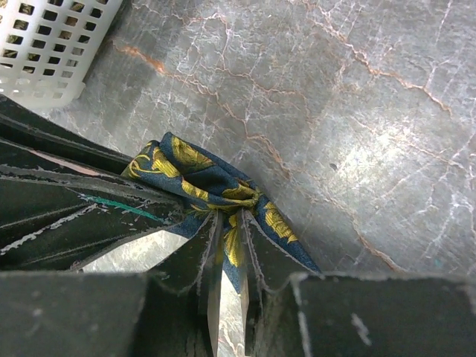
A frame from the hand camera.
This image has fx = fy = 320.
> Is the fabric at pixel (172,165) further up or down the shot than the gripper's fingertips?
Up.
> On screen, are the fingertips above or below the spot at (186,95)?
Below.
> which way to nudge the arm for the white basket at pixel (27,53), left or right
Left.
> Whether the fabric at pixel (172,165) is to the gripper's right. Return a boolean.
false
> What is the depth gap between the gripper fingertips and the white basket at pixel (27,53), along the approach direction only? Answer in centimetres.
Roughly 10.6 cm.
